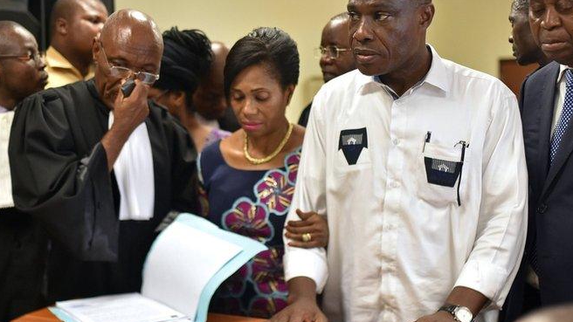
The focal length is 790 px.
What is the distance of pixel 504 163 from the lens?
2.01 meters

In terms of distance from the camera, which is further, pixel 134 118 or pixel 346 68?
pixel 346 68

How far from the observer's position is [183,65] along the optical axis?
315 cm

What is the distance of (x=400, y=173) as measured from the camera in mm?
2049

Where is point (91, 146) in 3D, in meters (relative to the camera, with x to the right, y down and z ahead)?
(-0.56, -0.04, 2.24)

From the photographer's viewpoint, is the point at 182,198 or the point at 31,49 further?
the point at 31,49

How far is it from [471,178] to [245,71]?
78 cm

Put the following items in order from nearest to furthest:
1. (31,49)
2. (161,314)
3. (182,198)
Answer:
(161,314) < (182,198) < (31,49)

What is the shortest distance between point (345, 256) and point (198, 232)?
402 mm

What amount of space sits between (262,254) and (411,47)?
0.73 metres

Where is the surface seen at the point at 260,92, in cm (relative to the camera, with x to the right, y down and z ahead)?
(-8, -21, 238)

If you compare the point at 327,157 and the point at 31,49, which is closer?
the point at 327,157

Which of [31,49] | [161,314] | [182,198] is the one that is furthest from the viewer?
[31,49]

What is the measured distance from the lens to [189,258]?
209cm

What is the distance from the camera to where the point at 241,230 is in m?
2.31

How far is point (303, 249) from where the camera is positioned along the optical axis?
6.93 ft

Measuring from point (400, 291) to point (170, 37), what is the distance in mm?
1568

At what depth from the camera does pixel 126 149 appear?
2297mm

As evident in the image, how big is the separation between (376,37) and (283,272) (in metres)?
0.74

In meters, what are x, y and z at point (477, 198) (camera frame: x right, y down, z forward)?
(0.48, 0.09, 2.01)

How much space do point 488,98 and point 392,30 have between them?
1.01 ft

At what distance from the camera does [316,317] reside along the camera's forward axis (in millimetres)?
1912

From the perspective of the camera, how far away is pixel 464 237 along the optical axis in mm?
2011
